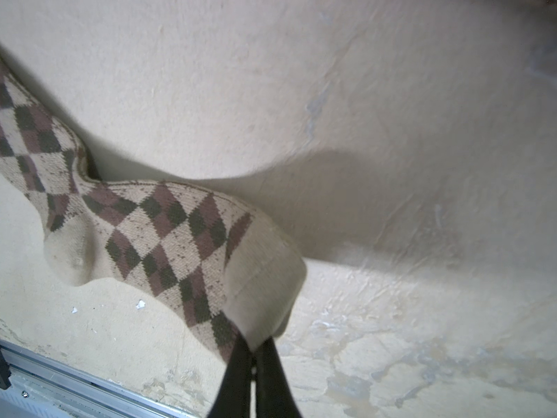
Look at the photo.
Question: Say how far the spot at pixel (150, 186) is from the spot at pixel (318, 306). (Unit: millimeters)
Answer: Roughly 112mm.

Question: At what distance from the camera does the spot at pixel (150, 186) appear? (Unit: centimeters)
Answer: Maybe 12.2cm.

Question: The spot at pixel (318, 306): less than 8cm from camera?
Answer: No

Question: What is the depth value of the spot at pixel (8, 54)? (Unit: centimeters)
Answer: About 11.4cm from the camera.

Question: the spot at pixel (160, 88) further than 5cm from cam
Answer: Yes

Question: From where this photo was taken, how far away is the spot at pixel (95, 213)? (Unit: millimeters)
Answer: It's 133mm away.

